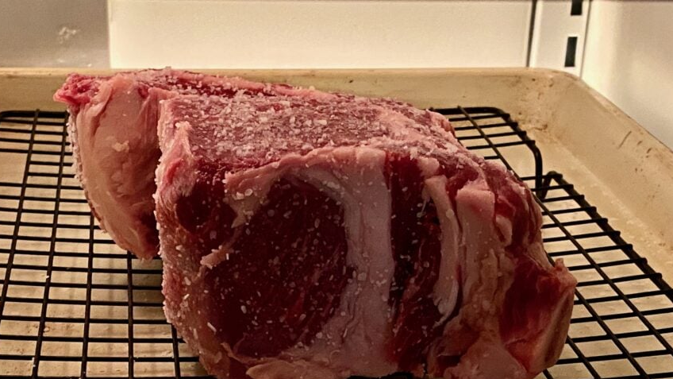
- How far is the raw ribeye steak at (349, 246) from where the picture was taken? Roughly is fine.
- The depth is 511 millimeters.
